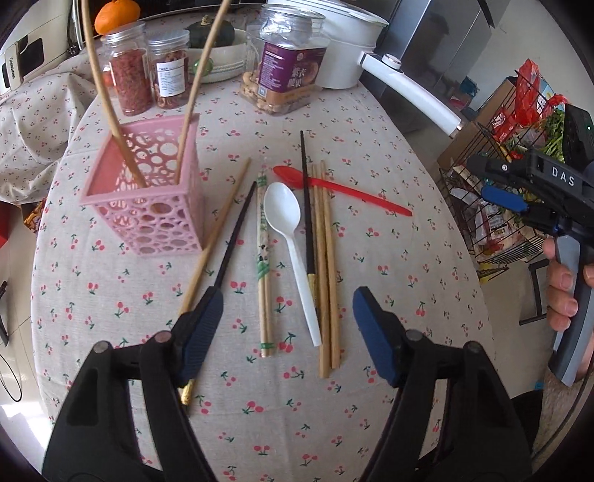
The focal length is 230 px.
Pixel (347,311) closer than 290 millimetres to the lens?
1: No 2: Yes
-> 2
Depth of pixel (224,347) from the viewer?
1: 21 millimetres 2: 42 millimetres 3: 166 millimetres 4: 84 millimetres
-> 3
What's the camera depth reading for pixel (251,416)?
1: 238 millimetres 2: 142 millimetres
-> 2
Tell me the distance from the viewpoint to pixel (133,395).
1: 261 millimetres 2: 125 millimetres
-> 2
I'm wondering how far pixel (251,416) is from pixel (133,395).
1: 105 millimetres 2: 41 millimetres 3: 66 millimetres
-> 1
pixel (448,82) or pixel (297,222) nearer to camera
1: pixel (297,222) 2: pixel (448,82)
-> 1
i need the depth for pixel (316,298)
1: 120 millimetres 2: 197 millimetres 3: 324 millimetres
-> 2
